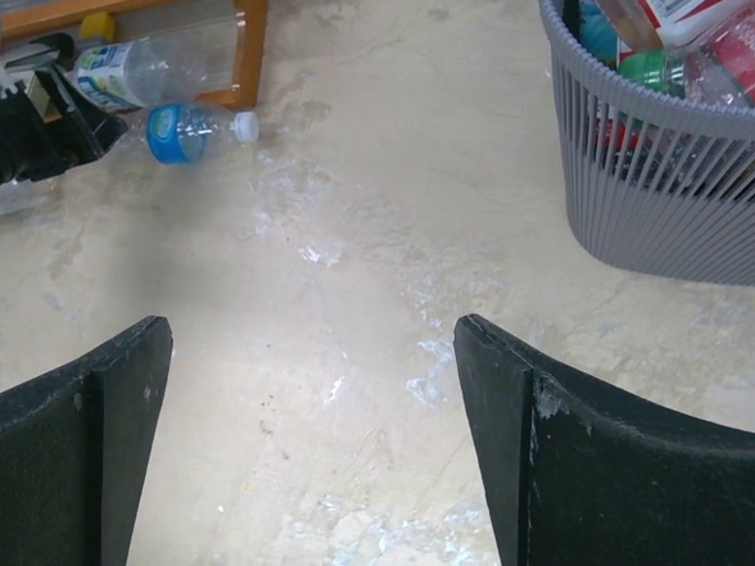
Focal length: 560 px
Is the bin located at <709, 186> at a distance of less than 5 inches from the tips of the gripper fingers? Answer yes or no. no
